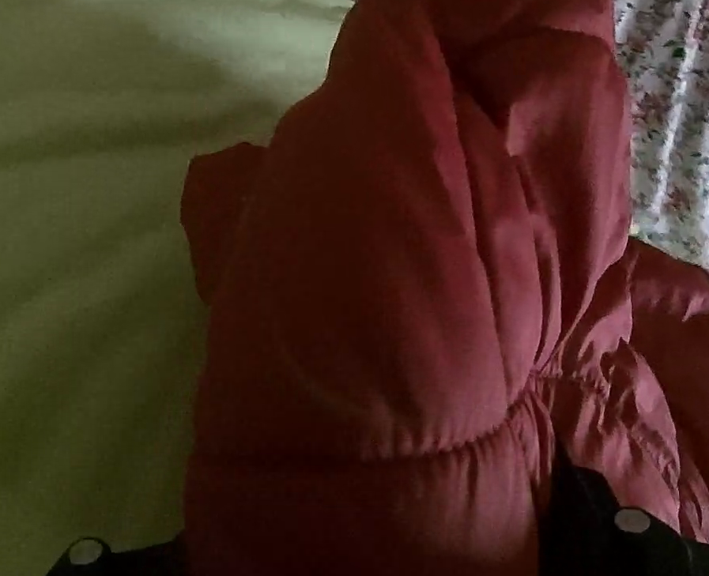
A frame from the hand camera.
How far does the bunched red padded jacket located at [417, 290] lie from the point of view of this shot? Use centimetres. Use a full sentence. Looking through the camera, the bunched red padded jacket located at [417, 290] is about 7.8 cm away.
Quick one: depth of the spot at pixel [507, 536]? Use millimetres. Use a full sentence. Seen from the camera, the spot at pixel [507, 536] lies at a depth of 76 mm.
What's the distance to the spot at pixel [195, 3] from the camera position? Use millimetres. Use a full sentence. The camera is separated from the spot at pixel [195, 3] by 258 mm.
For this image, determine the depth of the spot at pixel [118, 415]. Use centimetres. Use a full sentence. The range from the camera to the spot at pixel [118, 415] is 16.7 cm.
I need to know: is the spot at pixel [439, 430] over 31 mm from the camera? yep
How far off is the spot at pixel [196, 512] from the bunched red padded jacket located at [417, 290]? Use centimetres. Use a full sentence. The real-world distance between the bunched red padded jacket located at [417, 290] and the spot at pixel [196, 512] is approximately 5.6 cm.
